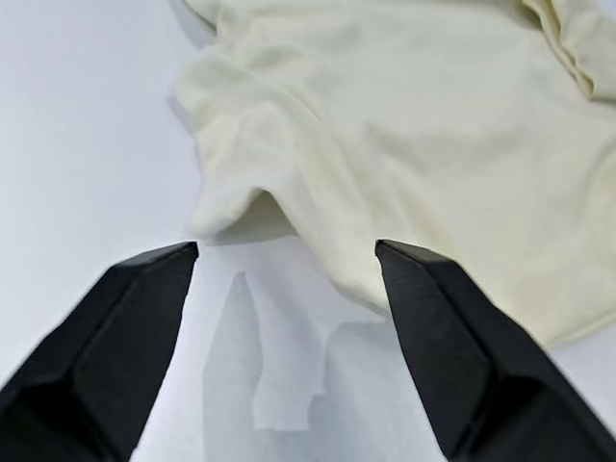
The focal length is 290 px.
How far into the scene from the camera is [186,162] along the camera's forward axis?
167 mm

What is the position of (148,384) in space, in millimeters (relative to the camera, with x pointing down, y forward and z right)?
(34, 72, -39)

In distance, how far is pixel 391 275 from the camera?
0.287 ft

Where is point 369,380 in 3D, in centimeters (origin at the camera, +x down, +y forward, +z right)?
(5.8, 12.4, 2.6)

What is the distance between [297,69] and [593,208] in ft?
0.640

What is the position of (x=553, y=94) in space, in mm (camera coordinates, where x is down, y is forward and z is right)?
(-111, 215, 182)

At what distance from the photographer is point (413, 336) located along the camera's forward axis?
0.075m

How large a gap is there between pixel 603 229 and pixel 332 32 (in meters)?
0.203

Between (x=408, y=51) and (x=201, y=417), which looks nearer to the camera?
(x=201, y=417)

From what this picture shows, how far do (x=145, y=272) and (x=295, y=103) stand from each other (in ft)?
0.425

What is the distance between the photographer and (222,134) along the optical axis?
15.0 centimetres

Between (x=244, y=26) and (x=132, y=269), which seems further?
(x=244, y=26)

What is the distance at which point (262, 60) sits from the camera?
173 millimetres

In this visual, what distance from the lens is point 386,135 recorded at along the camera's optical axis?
0.563 ft

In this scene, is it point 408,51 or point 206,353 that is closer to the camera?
point 206,353

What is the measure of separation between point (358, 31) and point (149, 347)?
219mm

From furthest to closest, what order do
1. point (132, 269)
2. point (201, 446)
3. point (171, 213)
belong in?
1. point (171, 213)
2. point (201, 446)
3. point (132, 269)

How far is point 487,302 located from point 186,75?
0.596 ft

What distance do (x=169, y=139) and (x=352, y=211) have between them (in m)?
0.118

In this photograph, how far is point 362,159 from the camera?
6.07 inches

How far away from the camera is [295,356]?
4.94 inches

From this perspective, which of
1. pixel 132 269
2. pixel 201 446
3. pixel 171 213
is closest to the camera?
pixel 132 269

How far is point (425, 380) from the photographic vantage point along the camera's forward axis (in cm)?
7.0
